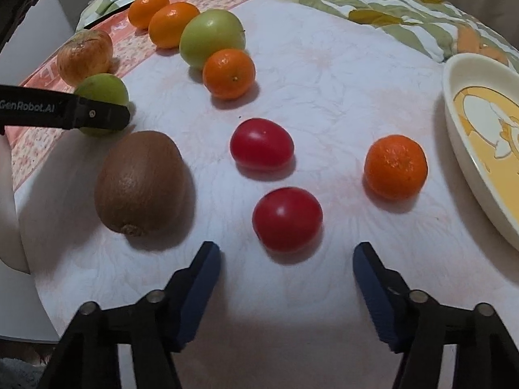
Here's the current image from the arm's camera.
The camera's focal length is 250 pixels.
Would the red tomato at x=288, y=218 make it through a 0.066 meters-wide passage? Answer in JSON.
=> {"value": true}
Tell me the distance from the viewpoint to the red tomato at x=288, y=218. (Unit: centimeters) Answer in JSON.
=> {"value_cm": 9.7}
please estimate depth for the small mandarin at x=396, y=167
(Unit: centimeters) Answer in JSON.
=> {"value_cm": 10.4}
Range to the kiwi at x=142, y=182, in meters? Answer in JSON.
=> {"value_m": 0.097}
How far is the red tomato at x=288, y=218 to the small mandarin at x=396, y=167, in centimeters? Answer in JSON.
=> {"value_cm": 5.3}
